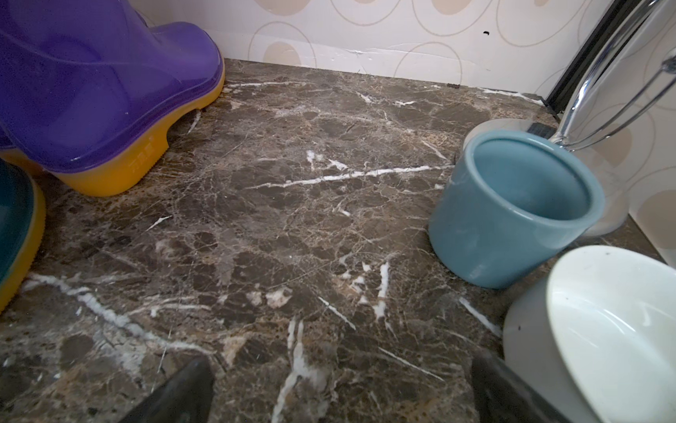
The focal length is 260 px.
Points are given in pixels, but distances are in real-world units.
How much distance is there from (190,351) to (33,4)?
0.193 m

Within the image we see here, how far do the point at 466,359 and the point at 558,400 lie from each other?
4.5 centimetres

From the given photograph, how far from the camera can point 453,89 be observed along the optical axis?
0.366 metres

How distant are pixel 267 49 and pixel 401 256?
363 millimetres

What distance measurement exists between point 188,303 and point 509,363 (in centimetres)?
19.7

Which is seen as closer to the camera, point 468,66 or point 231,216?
point 231,216

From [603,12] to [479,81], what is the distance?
14.9cm

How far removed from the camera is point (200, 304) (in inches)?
6.53

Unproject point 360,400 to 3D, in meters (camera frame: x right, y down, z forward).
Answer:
(0.012, 0.096, 0.141)

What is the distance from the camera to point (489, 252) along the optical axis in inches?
6.11

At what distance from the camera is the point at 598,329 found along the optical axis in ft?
0.529

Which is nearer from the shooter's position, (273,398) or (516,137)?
(273,398)

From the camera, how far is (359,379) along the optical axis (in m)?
0.147

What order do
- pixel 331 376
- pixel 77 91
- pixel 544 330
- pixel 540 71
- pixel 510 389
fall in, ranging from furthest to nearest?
pixel 540 71 → pixel 77 91 → pixel 331 376 → pixel 544 330 → pixel 510 389

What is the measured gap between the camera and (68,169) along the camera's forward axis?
0.185m

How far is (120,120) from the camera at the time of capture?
19.6 cm

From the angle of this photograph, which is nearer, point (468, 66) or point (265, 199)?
point (265, 199)

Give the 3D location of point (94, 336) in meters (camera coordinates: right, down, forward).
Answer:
(-0.139, 0.067, 0.150)

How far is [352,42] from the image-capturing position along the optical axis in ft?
1.270

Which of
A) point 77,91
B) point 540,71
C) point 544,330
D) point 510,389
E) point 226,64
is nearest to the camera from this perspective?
point 510,389

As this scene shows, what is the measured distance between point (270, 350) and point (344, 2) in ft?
1.295

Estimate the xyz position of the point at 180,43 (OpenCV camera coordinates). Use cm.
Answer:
(-16.3, -16.2, 27.8)

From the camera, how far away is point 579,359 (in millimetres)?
154
